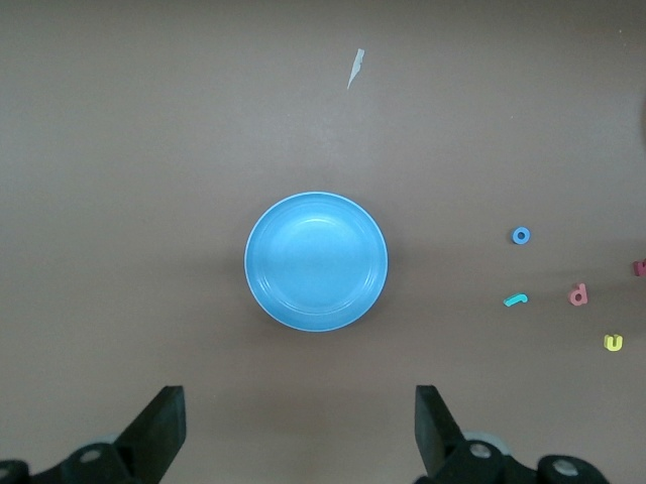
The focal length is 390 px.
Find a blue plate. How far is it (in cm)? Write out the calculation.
Pixel: (317, 262)
Opposite edges: (244, 262), (388, 262)
Span in the image = 388 - 244 = 144 px
True span ≈ 19.8 cm
Distance from the camera = focal length * true span / span in the image = 390 * 19.8 / 144 = 53.6 cm
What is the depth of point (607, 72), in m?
0.53
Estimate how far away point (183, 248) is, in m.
0.56
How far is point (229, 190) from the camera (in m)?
0.55
